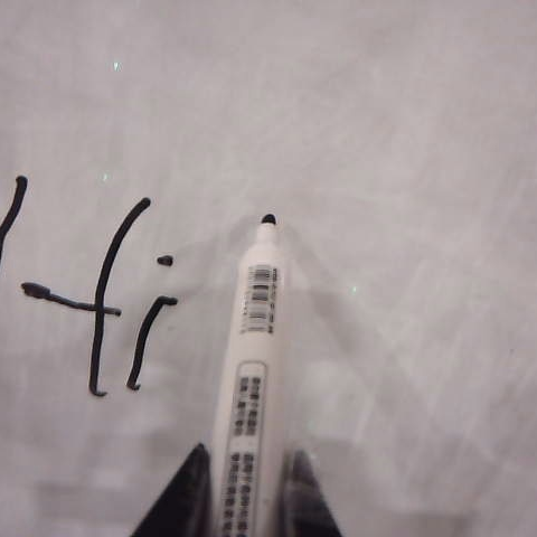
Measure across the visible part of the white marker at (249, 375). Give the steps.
True span ≈ 1.2 cm
Opposite edges: (222, 375), (279, 377)
Span in the image = √((279 − 222)² + (377 − 375)²) = 57 px
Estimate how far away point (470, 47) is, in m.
0.151
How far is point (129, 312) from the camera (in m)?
0.188
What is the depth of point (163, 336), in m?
0.190
